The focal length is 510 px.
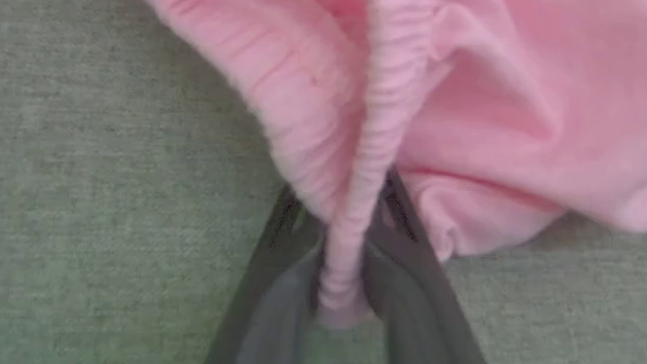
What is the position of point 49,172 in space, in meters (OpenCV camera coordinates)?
(-0.054, -0.002, 0.099)

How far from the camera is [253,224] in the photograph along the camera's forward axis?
0.103m

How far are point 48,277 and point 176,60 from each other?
0.172 feet

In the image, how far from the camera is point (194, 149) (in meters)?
0.106

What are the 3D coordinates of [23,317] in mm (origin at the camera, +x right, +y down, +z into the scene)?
(-53, 24, 89)

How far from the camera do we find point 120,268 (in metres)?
0.095

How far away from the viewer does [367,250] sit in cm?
8.2

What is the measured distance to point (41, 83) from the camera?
0.345 feet

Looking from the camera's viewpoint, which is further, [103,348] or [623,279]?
[623,279]

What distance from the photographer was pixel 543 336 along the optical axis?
10.6cm

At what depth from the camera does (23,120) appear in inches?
4.00

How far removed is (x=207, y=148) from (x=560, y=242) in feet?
0.266

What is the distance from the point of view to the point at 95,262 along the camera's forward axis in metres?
0.095

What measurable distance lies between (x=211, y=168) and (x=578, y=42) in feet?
0.285

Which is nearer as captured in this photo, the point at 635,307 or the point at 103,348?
the point at 103,348

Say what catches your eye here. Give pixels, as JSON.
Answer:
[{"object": "gathered waistband", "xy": [389, 78]}]
